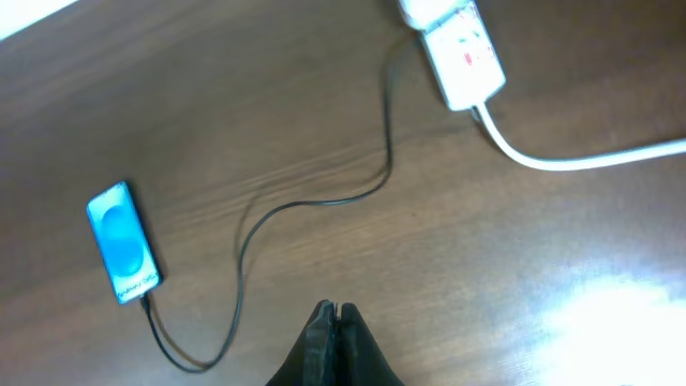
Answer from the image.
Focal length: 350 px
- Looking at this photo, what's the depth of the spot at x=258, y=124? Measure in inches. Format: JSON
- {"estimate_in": 18.4}
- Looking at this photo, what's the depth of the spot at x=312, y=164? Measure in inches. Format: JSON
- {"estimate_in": 17.6}
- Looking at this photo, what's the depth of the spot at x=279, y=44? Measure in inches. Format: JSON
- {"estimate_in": 18.8}
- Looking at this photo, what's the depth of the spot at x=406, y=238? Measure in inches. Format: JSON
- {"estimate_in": 16.2}
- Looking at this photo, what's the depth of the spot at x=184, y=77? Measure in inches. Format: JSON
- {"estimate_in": 19.8}
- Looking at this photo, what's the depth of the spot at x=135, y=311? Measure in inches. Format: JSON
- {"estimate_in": 18.6}
